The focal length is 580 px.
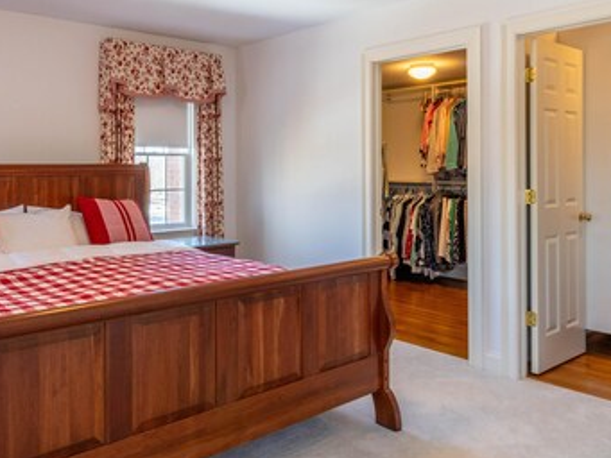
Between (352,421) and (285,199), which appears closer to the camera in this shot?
(352,421)

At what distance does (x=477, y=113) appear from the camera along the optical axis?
3.72 metres

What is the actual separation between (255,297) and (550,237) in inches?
91.3

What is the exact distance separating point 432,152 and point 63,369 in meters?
5.13

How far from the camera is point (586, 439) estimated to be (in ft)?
9.60

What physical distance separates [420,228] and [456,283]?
0.72 meters

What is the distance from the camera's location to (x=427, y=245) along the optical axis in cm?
621

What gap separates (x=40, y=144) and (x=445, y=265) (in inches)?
163

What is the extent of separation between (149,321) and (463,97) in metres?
5.04

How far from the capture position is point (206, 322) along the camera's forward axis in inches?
83.7

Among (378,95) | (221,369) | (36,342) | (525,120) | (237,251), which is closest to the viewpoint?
(36,342)

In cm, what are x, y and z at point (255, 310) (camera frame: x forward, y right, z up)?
(228, -21, -32)

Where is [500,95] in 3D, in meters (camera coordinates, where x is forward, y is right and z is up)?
(3.61, 1.13, 0.80)

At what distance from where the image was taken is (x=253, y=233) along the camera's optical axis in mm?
5283

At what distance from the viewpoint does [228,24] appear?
4.39 metres

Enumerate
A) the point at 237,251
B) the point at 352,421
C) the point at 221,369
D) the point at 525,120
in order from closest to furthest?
the point at 221,369
the point at 352,421
the point at 525,120
the point at 237,251

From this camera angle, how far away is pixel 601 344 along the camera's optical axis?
4548 mm

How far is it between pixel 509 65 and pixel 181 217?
2.88 metres

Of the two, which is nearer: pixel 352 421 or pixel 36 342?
pixel 36 342

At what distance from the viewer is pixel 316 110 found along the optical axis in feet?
15.3

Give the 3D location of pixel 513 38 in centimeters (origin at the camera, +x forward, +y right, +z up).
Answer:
(352, 118, 112)

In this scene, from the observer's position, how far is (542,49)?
3686 mm
